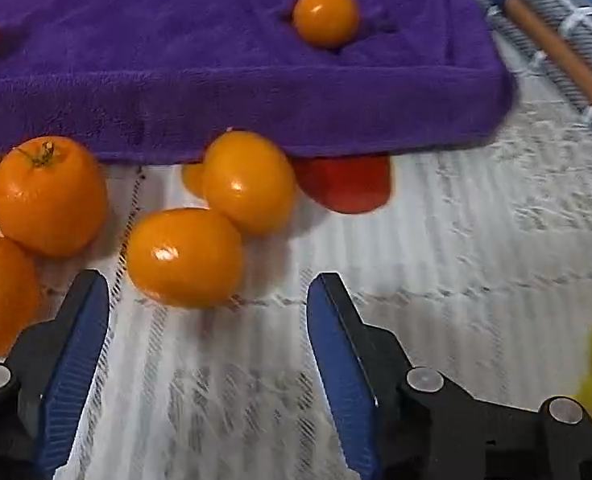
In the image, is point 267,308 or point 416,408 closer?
point 416,408

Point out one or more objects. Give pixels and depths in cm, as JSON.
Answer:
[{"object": "larger red fruit", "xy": [346, 181], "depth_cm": 18.9}]

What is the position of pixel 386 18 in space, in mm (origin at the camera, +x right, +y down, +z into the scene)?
(51, -114, 241)

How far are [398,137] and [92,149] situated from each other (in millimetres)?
121

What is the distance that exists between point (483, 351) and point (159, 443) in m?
0.103

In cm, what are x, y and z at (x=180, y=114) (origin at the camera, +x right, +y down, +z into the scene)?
(-4.2, -4.6, 17.4)

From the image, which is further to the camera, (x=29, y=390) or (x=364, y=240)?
(x=364, y=240)

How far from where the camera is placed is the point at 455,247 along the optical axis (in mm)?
175

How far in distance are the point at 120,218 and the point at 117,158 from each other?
0.027 m

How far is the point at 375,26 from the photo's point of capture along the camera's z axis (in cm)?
23.5

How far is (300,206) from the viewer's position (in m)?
0.184

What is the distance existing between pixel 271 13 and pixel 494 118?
12.4 cm

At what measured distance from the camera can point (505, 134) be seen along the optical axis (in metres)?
0.207

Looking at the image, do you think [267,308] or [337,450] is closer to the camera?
[337,450]

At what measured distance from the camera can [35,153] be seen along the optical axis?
144mm

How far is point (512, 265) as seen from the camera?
17.0 cm

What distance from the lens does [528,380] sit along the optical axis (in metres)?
0.146

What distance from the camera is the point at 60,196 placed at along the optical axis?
0.143 meters
